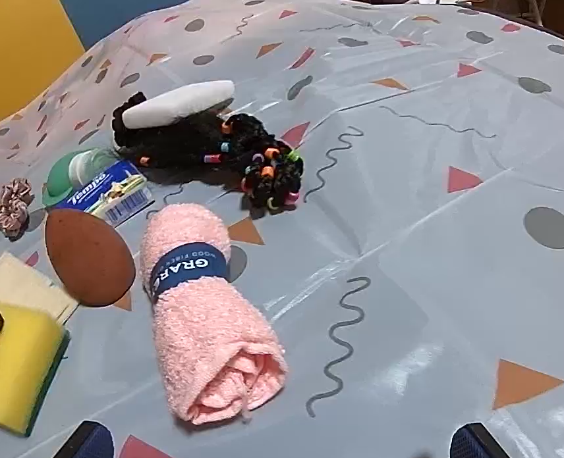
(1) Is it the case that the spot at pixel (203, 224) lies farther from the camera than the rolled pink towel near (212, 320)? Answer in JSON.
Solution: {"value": true}
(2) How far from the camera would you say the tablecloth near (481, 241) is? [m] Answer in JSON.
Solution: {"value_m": 0.189}
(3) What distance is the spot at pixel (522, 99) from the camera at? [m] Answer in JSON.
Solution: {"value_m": 0.281}
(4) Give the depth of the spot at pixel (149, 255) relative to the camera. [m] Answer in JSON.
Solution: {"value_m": 0.192}
